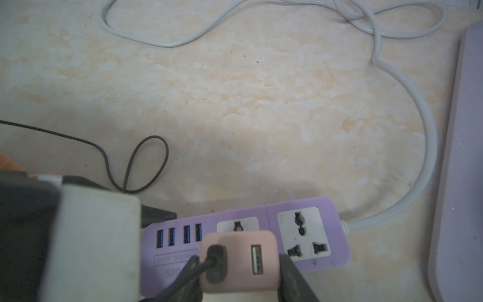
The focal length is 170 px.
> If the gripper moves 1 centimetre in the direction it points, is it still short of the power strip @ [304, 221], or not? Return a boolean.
true
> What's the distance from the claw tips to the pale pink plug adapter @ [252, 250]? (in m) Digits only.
0.023
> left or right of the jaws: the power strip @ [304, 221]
right
